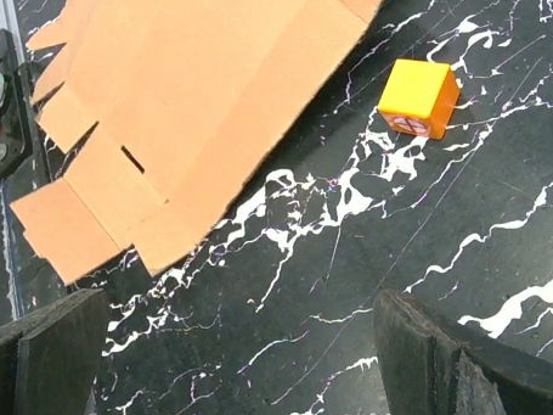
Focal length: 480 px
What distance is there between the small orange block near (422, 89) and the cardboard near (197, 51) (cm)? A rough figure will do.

Around 16 centimeters

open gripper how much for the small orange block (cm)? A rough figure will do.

Around 4 centimeters

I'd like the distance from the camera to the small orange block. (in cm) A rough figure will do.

Around 24 centimeters

